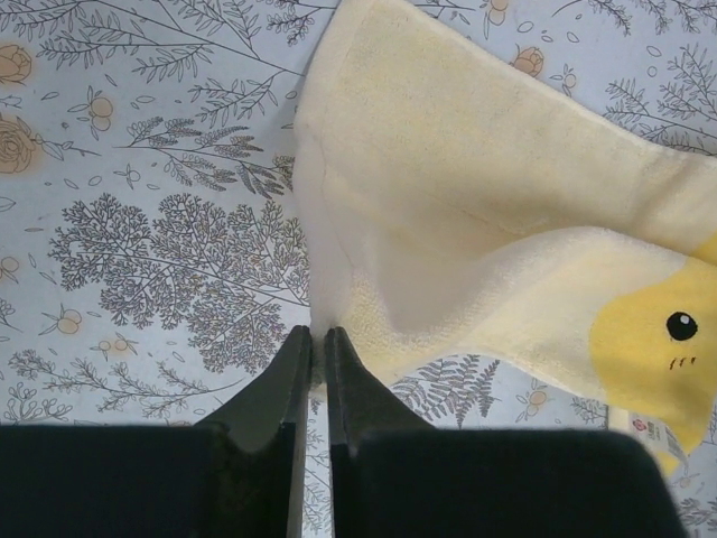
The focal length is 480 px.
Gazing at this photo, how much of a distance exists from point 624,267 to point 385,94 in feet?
0.60

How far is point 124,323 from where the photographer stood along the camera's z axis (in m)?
0.27

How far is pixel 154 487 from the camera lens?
0.100ft

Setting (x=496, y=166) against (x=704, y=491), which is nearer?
(x=496, y=166)

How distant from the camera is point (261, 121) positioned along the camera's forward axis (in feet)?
0.84

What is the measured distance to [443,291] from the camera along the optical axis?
0.914ft

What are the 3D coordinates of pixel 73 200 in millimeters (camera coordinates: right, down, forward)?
(-150, -36, 243)

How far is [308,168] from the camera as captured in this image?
10.34 inches

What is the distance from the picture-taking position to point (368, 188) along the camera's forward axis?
0.28m

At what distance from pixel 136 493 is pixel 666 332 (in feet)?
1.26

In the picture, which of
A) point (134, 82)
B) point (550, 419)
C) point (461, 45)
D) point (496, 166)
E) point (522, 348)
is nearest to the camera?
point (134, 82)

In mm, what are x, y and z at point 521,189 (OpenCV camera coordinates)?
(99, -48, 301)

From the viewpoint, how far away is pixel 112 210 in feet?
0.81

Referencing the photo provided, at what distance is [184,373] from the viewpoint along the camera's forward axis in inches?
11.08

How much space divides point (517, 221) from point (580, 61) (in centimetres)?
9.9

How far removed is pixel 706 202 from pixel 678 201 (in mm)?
21

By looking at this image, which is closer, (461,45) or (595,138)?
(461,45)
